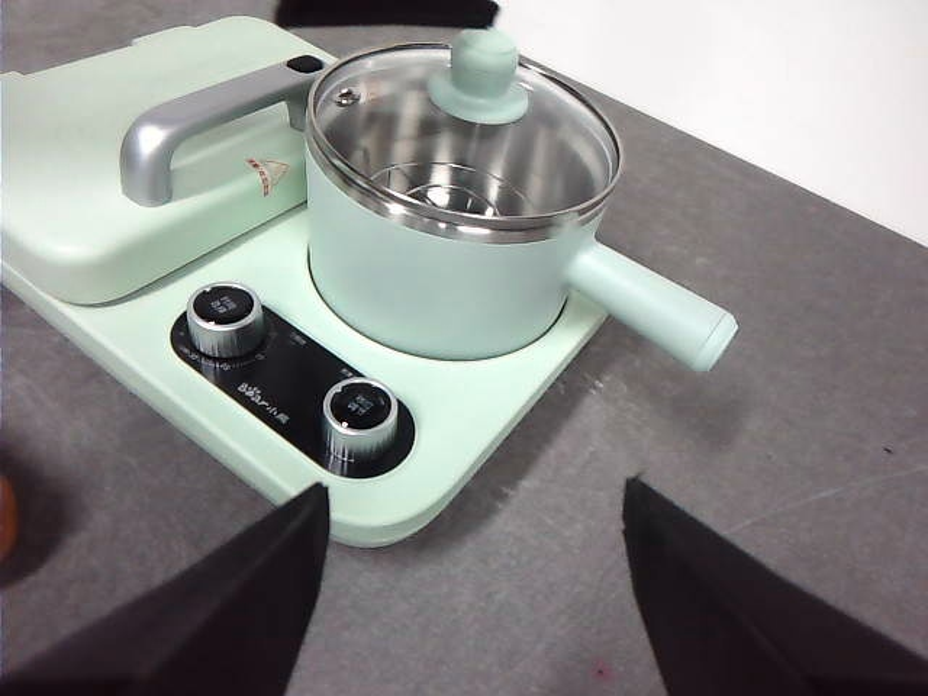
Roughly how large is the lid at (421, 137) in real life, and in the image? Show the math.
Physical size ≈ 16.0 cm
Edge pixels: (308, 137), (616, 137)
Size in the image = 616 - 308 = 308 px
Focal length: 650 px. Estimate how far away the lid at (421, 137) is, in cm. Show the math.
Depth = focal length × physical size / size in the image = 650 × 16.0 / 308 = 33.8 cm
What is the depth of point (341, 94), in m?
0.333
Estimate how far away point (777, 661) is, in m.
0.070
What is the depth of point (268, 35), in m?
0.477
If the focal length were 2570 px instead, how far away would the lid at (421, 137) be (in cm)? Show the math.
Depth = focal length × physical size / size in the image = 2570 × 16.0 / 308 = 133.5 cm
